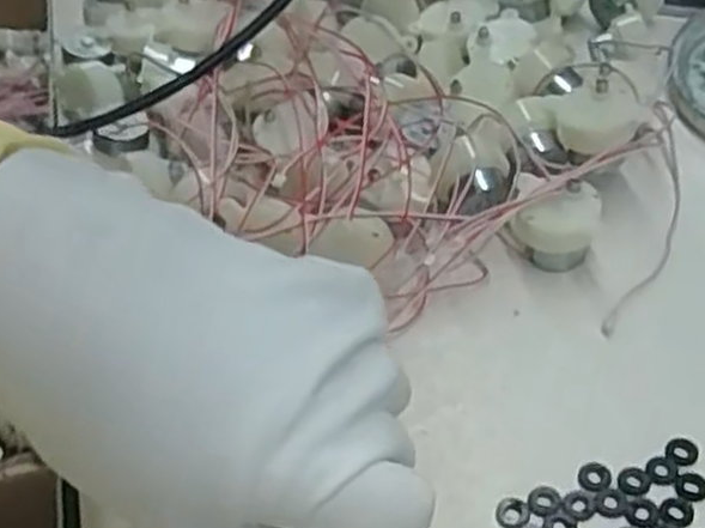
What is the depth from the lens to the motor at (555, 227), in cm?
35.8
